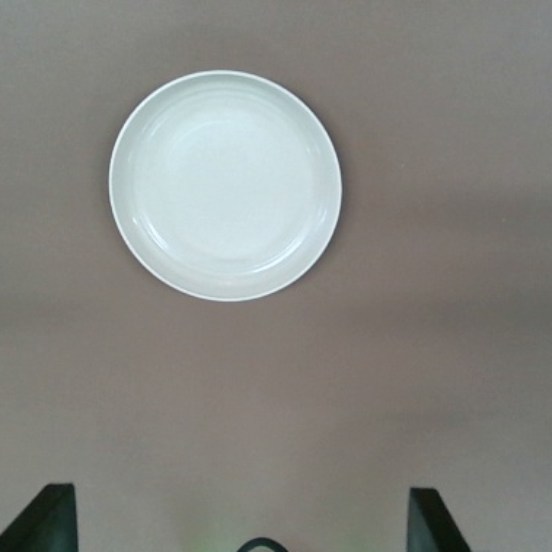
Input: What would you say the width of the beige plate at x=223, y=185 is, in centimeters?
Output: Around 20.1 centimeters.
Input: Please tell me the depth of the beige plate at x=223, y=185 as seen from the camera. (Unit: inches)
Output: Around 19.7 inches.
